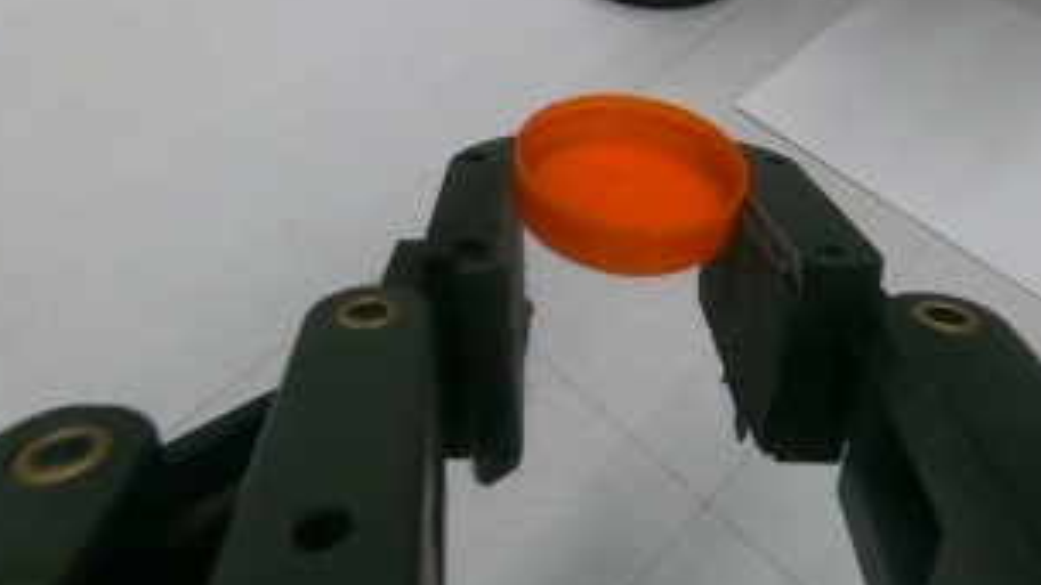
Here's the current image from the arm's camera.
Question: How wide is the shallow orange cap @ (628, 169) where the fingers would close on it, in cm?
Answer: around 3.2cm

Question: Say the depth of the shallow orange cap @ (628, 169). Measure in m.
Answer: around 0.108m

